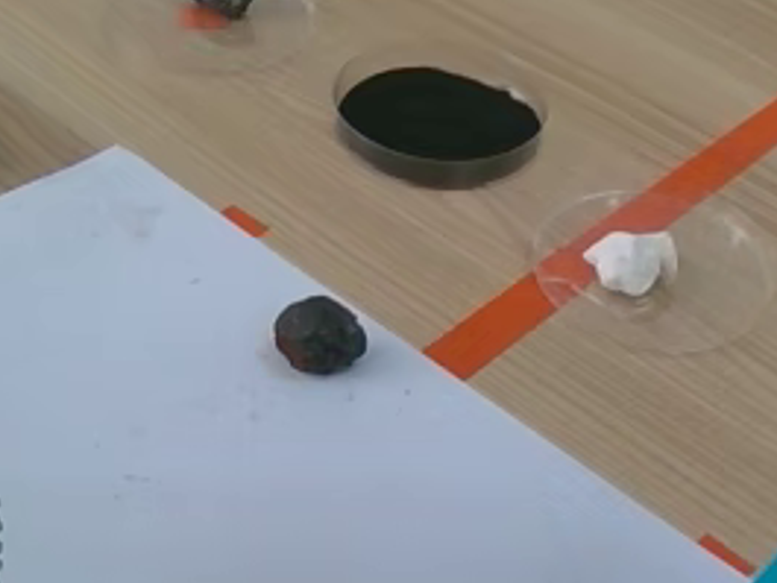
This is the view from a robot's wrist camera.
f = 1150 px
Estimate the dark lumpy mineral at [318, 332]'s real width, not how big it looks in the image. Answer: 0.027 m
